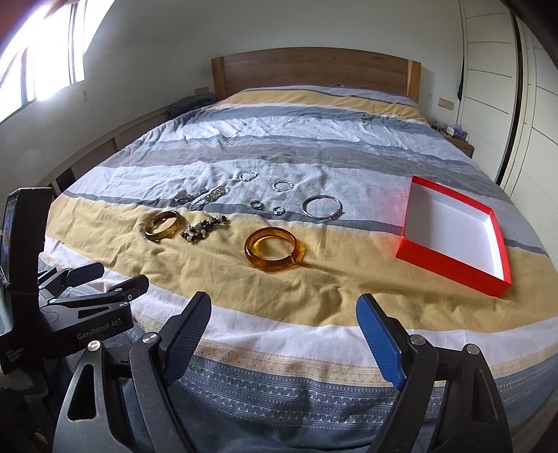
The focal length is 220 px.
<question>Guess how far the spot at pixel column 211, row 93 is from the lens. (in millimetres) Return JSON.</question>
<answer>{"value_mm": 1709}</answer>
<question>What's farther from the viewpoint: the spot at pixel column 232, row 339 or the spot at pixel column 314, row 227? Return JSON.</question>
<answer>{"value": "spot at pixel column 314, row 227"}</answer>
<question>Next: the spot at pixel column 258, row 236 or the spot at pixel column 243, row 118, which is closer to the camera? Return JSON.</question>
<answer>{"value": "spot at pixel column 258, row 236"}</answer>
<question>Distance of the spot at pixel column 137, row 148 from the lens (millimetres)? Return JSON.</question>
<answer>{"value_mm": 769}</answer>
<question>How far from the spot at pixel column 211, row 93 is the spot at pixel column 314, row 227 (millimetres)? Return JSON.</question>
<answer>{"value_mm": 2125}</answer>
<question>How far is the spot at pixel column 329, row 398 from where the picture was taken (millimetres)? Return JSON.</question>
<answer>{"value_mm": 150}</answer>
